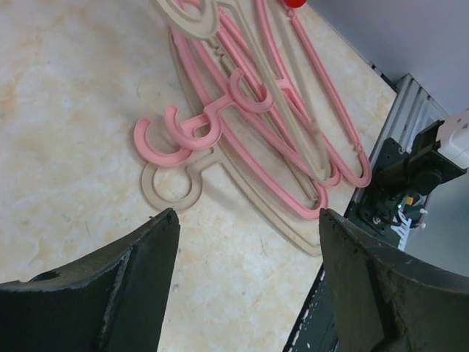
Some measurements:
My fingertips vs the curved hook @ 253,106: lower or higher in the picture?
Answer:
lower
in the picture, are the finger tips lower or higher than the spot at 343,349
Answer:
higher
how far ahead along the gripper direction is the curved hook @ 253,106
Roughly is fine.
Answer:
~30 centimetres
